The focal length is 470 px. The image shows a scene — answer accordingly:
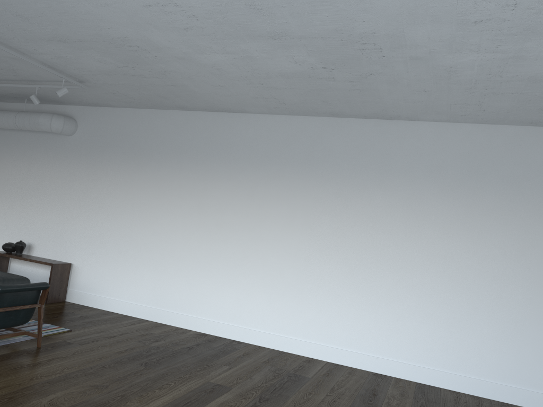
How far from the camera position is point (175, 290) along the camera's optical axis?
274 inches

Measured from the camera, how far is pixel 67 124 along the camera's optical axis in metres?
7.72

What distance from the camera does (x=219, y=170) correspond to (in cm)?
691

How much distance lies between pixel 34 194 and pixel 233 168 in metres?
3.74

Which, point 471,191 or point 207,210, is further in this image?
point 207,210

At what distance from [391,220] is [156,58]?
11.2 feet

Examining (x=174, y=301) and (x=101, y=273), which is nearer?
(x=174, y=301)

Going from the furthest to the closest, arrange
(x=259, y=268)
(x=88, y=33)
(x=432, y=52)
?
(x=259, y=268), (x=88, y=33), (x=432, y=52)

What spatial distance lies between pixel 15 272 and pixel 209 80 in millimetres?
5142

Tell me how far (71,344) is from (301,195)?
3.37 metres

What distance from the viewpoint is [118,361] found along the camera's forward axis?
4.94m

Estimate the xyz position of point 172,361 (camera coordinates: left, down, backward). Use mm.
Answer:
(1089, 1743, -5177)

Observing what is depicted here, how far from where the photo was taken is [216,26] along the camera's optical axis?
399cm

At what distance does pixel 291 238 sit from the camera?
6433 millimetres

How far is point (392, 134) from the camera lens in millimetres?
6117

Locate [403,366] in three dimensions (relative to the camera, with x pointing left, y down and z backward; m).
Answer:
(-1.62, 2.01, -5.77)

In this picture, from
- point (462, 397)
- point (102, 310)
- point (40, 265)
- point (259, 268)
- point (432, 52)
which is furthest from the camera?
point (40, 265)

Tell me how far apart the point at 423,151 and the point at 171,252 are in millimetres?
3858

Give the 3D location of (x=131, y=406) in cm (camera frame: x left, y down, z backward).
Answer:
(114, 166, -383)

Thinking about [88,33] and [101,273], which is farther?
[101,273]

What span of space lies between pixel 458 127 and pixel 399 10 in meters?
2.96

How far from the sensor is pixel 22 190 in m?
8.18

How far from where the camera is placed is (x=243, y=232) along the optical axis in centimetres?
669
